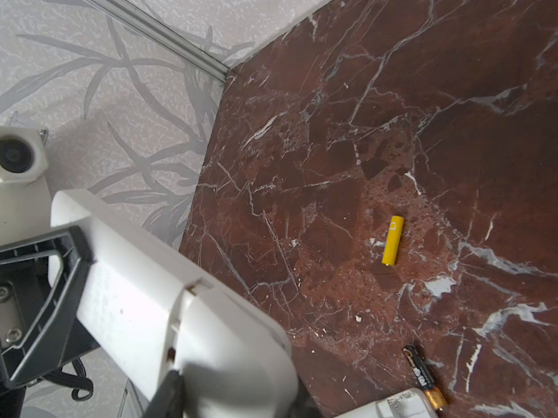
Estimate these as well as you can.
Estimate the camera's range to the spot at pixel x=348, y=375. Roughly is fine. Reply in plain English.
30 centimeters, roughly.

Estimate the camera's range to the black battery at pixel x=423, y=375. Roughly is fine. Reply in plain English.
25 centimeters, roughly.

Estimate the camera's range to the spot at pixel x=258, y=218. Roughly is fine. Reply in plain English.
48 centimeters, roughly.

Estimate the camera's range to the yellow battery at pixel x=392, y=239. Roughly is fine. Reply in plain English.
30 centimeters, roughly.

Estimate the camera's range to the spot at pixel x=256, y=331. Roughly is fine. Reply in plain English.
9 centimeters, roughly.

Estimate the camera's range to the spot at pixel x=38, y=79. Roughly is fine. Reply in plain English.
55 centimeters, roughly.

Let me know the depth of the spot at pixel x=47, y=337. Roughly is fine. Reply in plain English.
Estimated at 12 centimeters.

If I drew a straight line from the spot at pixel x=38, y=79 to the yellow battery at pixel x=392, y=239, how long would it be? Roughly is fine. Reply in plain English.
Estimated: 70 centimeters.

